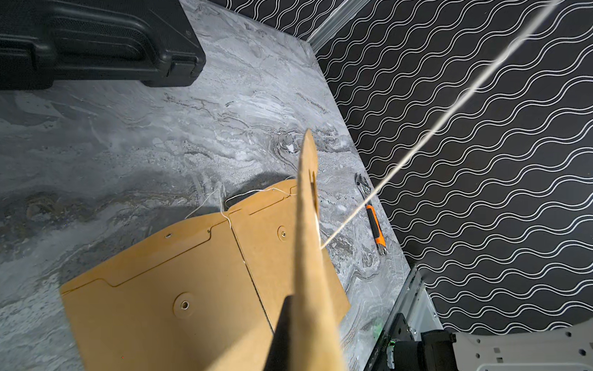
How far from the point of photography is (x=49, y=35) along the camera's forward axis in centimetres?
21.2

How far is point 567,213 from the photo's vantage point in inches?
19.37

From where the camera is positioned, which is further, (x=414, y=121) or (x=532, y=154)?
(x=414, y=121)

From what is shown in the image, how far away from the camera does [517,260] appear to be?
560 mm

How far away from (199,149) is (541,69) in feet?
2.237

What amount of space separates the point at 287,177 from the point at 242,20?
0.350 metres

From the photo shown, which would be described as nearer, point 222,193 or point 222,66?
point 222,193

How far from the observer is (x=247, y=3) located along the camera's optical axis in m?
0.560

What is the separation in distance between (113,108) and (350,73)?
645mm

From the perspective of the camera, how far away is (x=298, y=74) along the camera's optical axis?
630mm

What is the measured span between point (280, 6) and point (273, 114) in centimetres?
31.5

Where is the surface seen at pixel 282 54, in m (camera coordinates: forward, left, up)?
(0.604, 0.034, 0.311)

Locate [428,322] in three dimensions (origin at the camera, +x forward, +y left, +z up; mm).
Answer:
(659, -356, -341)

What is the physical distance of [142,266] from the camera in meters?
0.257

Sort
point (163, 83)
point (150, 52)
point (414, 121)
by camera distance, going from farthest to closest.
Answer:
1. point (414, 121)
2. point (163, 83)
3. point (150, 52)

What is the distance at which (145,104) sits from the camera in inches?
12.58

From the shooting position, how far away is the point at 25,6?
0.206m

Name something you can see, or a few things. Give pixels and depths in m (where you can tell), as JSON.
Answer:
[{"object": "string", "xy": [457, 107]}, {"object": "knife", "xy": [374, 226], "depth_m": 0.619}]
